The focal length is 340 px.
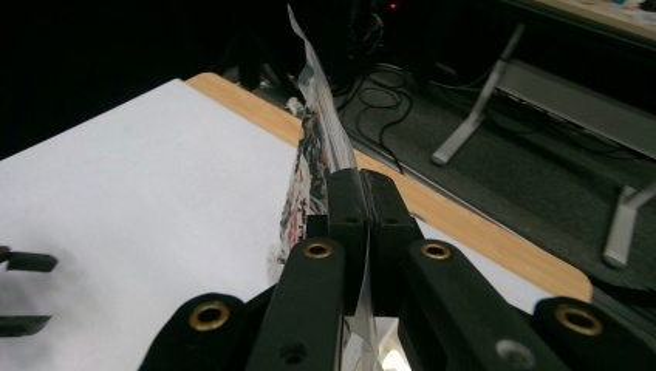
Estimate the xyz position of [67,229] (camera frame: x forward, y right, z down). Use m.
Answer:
(0.436, -0.340, 0.058)

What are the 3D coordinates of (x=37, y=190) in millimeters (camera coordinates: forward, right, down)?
(471, -408, 8)

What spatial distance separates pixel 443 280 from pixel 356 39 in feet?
6.08

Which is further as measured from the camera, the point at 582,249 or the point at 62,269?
the point at 582,249

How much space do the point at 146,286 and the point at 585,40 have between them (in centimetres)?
130.2

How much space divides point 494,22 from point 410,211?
154.0 cm

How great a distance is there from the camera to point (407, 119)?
65.78 inches

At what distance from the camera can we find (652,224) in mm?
1363

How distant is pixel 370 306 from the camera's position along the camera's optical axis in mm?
83

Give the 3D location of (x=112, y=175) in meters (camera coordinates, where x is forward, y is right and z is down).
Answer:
(0.499, -0.321, -0.015)

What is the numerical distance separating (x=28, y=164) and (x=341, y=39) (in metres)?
1.45

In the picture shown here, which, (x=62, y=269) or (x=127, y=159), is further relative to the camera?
(x=127, y=159)

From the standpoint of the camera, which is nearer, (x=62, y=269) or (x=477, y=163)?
(x=62, y=269)

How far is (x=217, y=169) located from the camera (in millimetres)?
522

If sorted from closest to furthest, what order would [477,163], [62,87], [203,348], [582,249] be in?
[203,348] → [62,87] → [582,249] → [477,163]

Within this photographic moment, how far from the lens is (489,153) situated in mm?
1560

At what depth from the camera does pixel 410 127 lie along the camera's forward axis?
1.64 meters

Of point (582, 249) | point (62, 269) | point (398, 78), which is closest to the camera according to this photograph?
point (62, 269)

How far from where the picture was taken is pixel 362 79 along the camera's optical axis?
6.097ft

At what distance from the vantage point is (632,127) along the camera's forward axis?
1.27 metres

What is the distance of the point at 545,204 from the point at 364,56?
3.739 feet

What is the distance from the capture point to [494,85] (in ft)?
4.85

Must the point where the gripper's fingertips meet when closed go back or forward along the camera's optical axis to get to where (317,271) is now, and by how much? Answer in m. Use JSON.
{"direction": "back", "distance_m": 0.046}

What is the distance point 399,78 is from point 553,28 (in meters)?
0.91

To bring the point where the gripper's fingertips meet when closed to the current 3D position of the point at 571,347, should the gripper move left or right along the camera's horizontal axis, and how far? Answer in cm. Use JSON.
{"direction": "right", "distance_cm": 2.9}

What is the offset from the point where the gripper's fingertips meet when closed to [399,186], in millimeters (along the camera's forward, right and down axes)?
(439, 110, -5)

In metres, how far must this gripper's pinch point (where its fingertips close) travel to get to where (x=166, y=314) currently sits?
0.36
